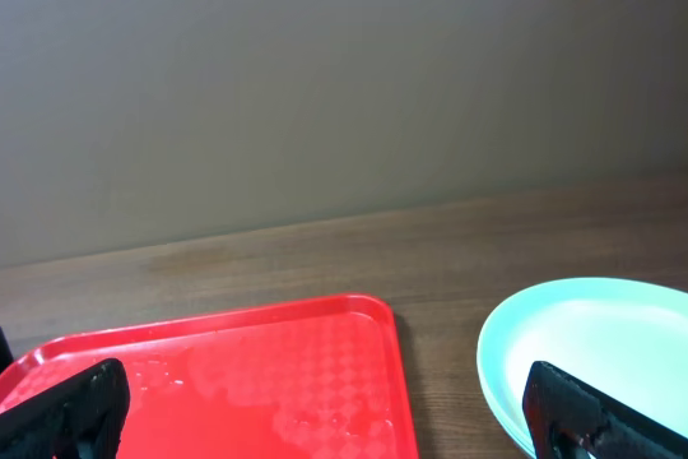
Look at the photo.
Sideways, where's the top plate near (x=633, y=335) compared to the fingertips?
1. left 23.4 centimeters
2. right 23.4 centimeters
2
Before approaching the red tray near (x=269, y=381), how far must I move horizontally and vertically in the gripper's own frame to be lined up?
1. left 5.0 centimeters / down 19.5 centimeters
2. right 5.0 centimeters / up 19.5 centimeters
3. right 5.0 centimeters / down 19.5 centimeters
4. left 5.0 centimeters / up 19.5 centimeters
1
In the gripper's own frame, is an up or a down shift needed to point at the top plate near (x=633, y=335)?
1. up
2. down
2
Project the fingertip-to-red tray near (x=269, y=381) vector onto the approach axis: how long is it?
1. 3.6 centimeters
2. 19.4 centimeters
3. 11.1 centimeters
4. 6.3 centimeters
2
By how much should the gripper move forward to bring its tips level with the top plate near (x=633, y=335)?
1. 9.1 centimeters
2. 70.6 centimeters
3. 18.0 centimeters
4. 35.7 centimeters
3
